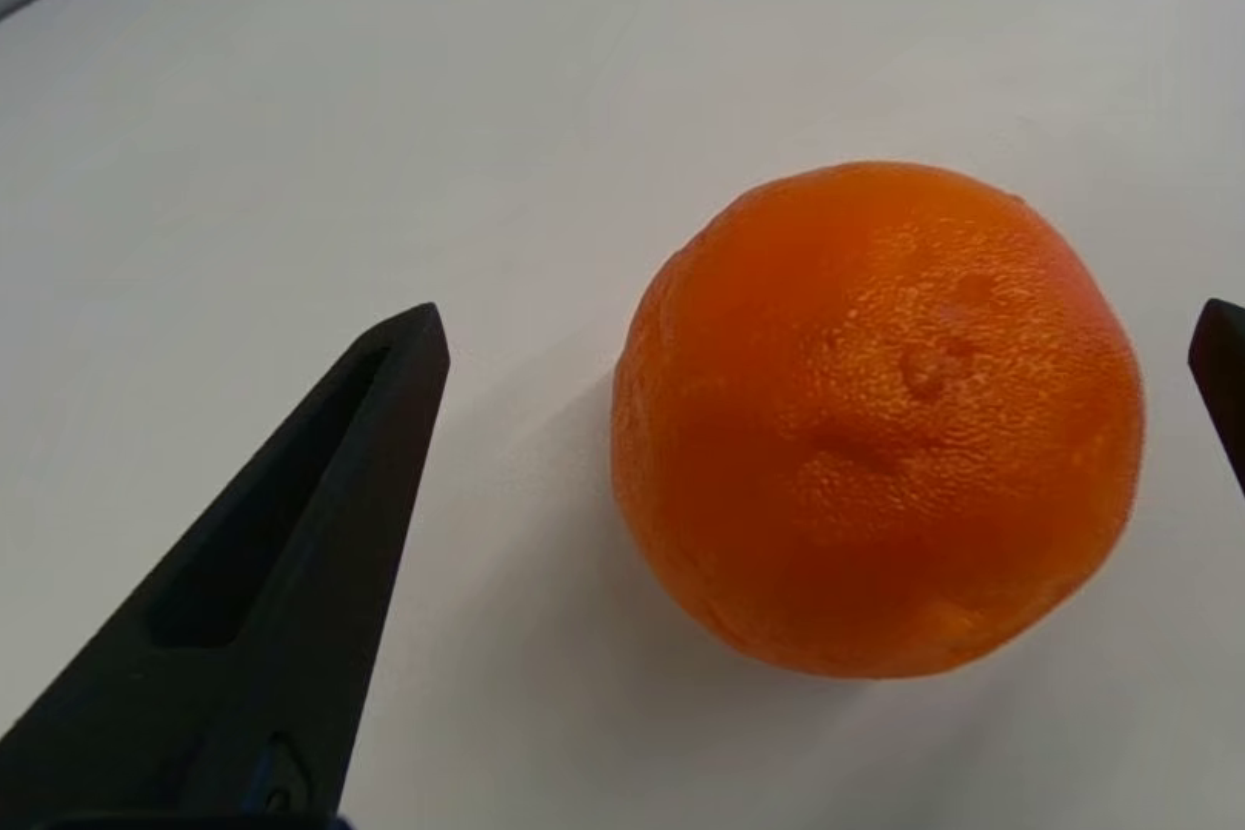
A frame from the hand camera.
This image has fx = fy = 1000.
how wide the orange located at 876,379 is? 6.9 cm.
What's the distance from my viewpoint to the orange located at 876,379? 11.5 cm.
